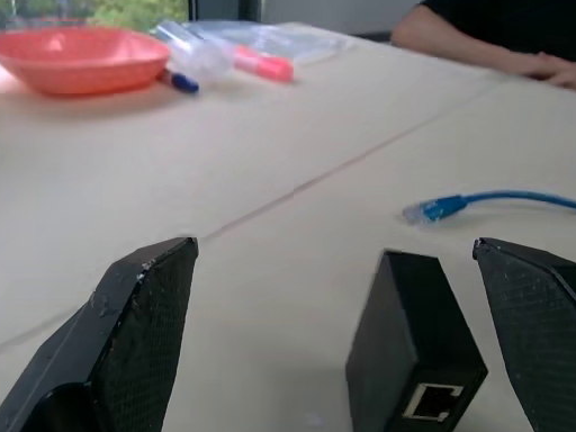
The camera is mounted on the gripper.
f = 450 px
the small black box at (413, 375) distance from viewpoint (centimeters)	11.4
the point at (350, 172) distance from viewpoint (centimeters)	33.1
the point at (272, 378) distance from viewpoint (centimeters)	16.4
the point at (187, 276) distance from viewpoint (centimeters)	9.5
the point at (469, 210) distance from viewpoint (centimeters)	29.1
the point at (174, 334) distance from viewpoint (centimeters)	8.4
